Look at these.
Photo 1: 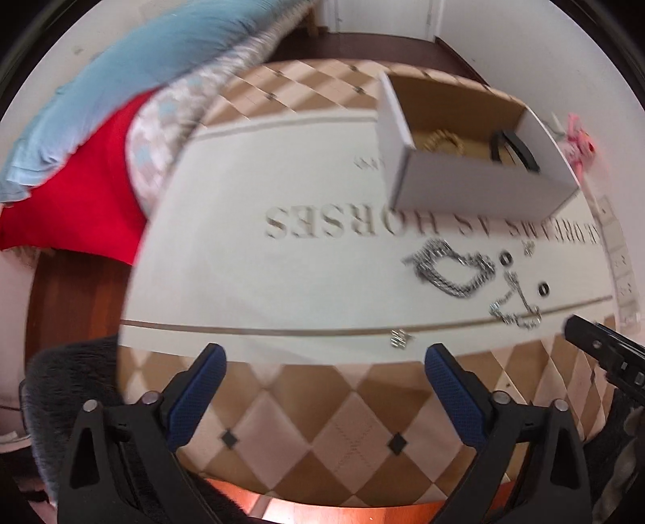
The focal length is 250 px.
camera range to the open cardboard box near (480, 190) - 15.5 centimeters
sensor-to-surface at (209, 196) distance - 21.5 centimeters
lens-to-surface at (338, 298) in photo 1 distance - 17.4 centimeters
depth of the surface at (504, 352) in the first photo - 15.0 centimeters
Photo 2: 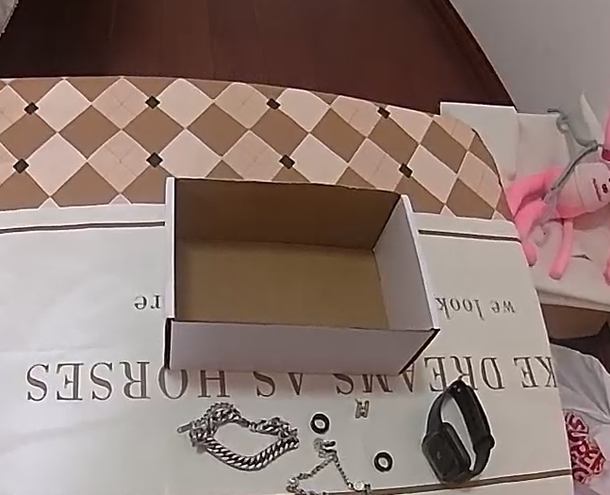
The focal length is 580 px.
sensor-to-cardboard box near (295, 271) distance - 46.6 centimeters
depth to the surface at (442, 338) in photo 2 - 46.6 centimeters
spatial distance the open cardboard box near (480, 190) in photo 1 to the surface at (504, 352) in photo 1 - 12.9 centimeters
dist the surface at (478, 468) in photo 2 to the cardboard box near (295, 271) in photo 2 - 20.7 centimeters
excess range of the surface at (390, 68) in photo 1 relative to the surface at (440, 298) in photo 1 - 12.2 centimeters
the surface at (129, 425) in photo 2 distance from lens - 36.1 centimeters
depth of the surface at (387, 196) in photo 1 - 20.0 centimeters
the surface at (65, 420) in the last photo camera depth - 35.2 centimeters
